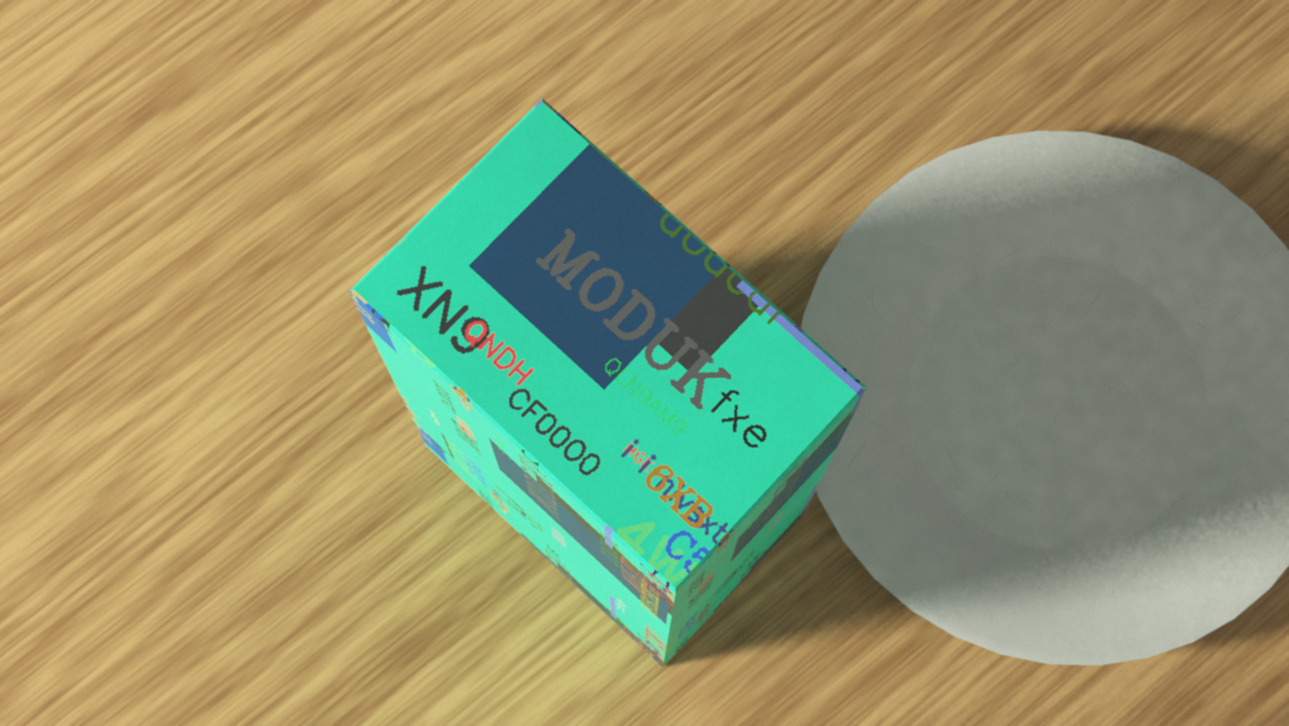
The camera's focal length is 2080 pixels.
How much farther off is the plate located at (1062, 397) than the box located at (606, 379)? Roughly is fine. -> Approximately 168 millimetres
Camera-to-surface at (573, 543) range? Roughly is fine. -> Approximately 498 millimetres
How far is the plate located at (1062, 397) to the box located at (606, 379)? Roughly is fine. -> Approximately 212 millimetres
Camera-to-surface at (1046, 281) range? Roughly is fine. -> Approximately 607 millimetres
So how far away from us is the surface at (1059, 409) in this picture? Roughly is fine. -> Approximately 598 millimetres
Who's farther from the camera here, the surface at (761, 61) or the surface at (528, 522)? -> The surface at (761, 61)
